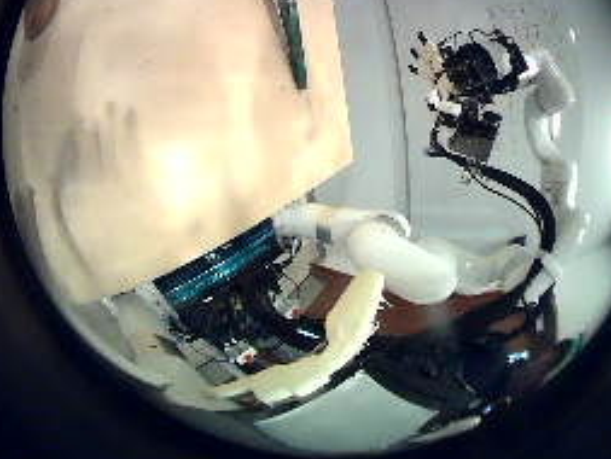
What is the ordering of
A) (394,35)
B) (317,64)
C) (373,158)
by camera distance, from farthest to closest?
(373,158)
(394,35)
(317,64)

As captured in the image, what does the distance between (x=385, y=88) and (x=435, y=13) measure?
56.9 centimetres

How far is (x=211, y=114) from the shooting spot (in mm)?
261

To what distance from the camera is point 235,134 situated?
12.26 inches

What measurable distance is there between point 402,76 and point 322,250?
1748 millimetres

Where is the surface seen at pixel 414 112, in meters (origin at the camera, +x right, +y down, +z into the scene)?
(0.624, -0.594, 0.767)

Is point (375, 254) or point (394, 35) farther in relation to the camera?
point (394, 35)

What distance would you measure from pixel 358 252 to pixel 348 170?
1.050 metres

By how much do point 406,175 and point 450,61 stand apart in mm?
986

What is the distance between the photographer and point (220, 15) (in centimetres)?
16.4

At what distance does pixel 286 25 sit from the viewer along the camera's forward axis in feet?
0.750

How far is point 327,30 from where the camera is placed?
1.200 feet

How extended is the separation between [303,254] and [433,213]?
3.916ft

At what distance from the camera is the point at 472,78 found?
5.08 inches

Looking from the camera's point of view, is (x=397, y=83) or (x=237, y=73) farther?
(x=397, y=83)

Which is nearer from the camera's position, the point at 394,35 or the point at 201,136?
the point at 201,136

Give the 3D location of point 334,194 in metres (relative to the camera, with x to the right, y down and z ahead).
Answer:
(0.229, -0.270, 1.477)

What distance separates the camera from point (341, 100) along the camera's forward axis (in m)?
0.557

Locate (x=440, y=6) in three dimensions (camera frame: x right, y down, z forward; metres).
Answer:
(0.729, -1.035, 0.262)

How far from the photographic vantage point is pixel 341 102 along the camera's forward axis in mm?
561

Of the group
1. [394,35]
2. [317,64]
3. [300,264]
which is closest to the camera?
[317,64]

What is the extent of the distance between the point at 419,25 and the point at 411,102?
480 mm

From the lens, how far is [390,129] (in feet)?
3.007
